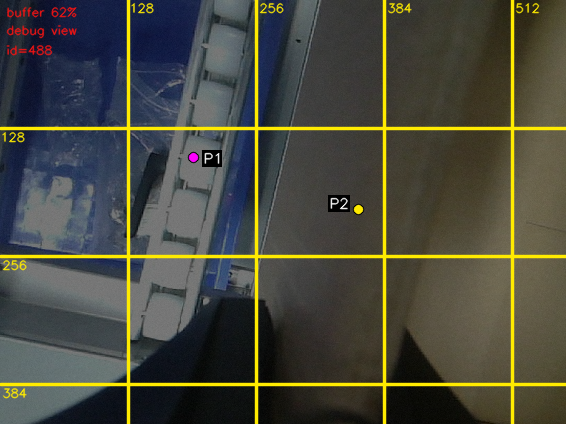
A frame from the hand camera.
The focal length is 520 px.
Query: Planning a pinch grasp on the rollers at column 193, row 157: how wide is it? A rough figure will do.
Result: 1 inch
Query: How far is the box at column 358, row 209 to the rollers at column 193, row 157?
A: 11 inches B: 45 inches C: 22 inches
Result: A
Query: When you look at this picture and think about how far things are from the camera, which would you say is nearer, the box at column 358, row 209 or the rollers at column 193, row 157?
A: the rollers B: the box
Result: B
